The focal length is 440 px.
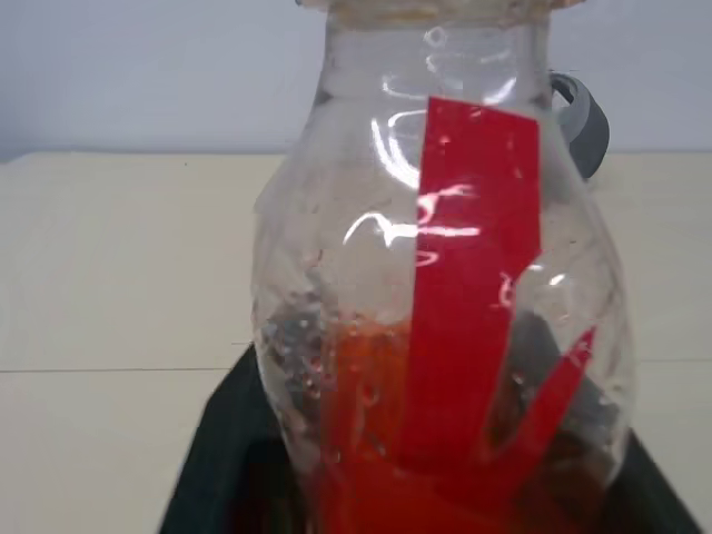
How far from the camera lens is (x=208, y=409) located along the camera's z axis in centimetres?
7.4

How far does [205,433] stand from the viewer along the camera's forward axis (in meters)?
0.07

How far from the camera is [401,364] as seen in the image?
8.1 centimetres

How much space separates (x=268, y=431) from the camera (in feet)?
0.20

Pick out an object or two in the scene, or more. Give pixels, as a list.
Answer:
- red label strip (467, 289)

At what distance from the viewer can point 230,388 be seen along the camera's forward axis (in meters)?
0.07
